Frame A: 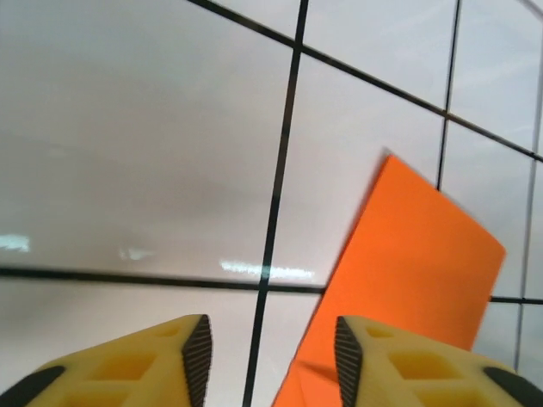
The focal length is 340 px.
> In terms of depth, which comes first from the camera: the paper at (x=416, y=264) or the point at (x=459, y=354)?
The point at (x=459, y=354) is the nearer one.
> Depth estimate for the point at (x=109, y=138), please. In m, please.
About 0.107 m.
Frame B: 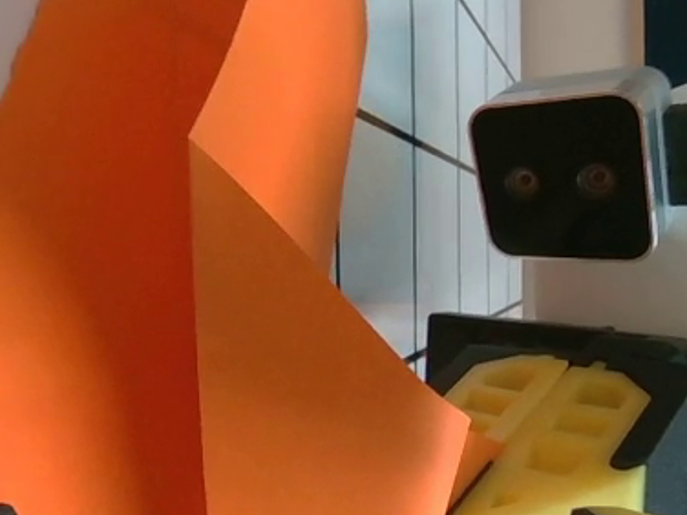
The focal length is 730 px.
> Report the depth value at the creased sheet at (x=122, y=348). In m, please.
About 0.137 m from the camera.
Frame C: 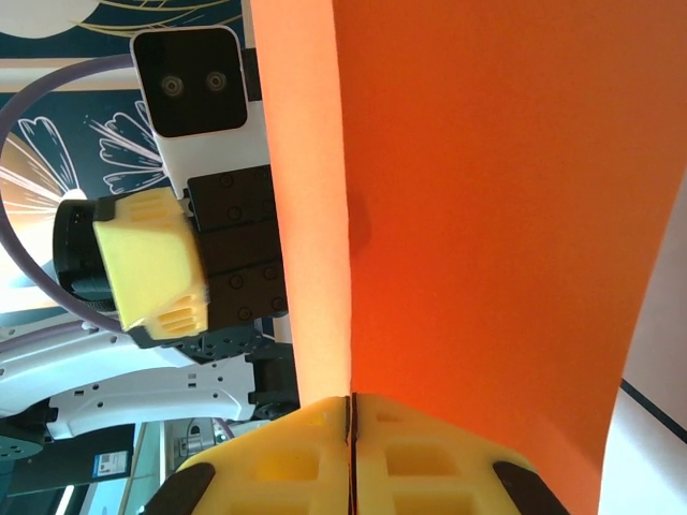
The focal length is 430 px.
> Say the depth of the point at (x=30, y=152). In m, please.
Looks like 0.608 m.
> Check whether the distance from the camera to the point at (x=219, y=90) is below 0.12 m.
No.
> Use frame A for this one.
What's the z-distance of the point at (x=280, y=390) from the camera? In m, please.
Close to 0.138 m.
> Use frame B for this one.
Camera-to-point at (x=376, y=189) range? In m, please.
I'd say 0.289 m.
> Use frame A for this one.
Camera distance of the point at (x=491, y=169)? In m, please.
The point at (x=491, y=169) sits about 0.211 m away.
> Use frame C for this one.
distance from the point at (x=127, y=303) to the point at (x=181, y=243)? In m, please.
About 0.026 m apart.
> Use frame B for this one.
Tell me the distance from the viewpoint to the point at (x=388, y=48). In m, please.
Roughly 0.304 m.
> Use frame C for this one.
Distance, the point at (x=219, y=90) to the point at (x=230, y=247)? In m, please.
Estimated: 0.068 m.
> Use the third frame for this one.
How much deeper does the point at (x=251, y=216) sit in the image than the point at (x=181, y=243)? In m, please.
Just about 0.077 m.
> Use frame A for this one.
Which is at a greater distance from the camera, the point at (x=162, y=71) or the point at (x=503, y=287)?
That would be the point at (x=503, y=287).
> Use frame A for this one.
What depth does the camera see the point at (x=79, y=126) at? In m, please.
About 0.104 m from the camera.
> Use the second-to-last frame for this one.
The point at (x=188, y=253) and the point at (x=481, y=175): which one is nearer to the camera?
Closer: the point at (x=188, y=253)
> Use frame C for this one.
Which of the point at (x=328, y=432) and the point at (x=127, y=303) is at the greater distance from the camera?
The point at (x=127, y=303) is further.
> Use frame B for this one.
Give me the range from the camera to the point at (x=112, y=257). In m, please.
It's roughly 0.134 m from the lens.
